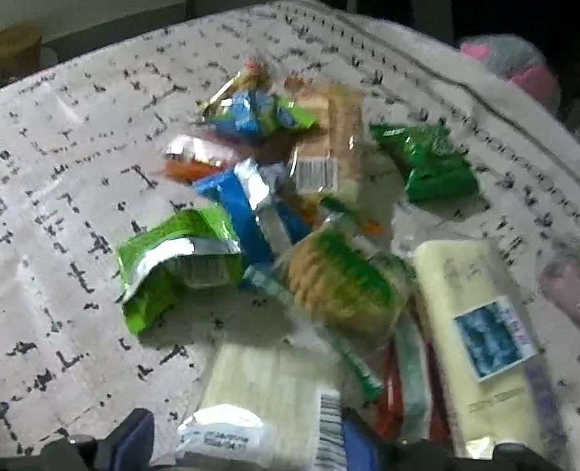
**Please tell me the depth of the pale wrapped snack at <270, 410> as seen from the camera. Answer in millimetres. Leave out the unit.**
137

**Depth to the spot at pixel <61, 186>, please. Answer in millimetres. Leave out the unit.**
239

**Quick one: depth of the patterned cloth at <9, 239>? Answer in millimetres. Leave out the unit.**
215

**does the spot at pixel <290, 236> sit further than 100 mm away from the lens**
Yes.

**For this photo, is the spot at pixel <447, 438> or the spot at pixel <332, 444> closer to the camera?**
spot at pixel <332, 444>

**Judging from the image, how far is the patterned cloth at <9, 239> from the spot at pixel <332, 444>? Answer in millimetres. Leave out the unit.**
191

**Tell me the distance between the pale wrapped snack at <270, 410> and the spot at pixel <447, 438>. Answer in millimetres. Leave out the unit.**
89

